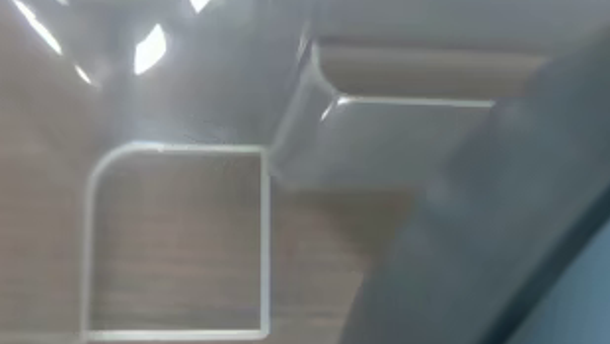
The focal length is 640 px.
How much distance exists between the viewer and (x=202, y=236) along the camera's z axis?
0.251 m

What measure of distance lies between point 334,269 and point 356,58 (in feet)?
0.345

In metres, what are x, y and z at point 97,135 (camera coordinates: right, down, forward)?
(-0.079, -0.014, 0.246)

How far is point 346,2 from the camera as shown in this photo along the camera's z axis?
156 millimetres

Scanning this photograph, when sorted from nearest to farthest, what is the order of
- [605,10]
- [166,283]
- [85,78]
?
[605,10]
[85,78]
[166,283]

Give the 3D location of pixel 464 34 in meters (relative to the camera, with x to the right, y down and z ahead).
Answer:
(0.041, -0.035, 0.169)

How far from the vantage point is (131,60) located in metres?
0.182

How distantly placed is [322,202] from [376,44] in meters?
0.099

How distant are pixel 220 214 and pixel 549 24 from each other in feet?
0.466

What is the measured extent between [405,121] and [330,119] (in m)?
0.022

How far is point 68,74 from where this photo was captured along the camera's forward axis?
18.1 cm

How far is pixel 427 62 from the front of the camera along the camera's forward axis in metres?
0.177

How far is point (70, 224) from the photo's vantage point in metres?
0.241

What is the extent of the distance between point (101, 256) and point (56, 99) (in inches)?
3.01

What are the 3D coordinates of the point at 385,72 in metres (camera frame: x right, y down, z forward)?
(0.022, -0.027, 0.177)

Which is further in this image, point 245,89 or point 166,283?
point 166,283

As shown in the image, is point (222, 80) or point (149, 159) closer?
point (222, 80)

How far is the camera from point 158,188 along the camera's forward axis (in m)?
0.253

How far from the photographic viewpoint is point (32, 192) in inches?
7.65

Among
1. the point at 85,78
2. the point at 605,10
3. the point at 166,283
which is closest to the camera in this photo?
the point at 605,10

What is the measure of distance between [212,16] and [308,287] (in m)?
0.126

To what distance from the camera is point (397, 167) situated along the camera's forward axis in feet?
0.774

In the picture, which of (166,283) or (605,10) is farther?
(166,283)
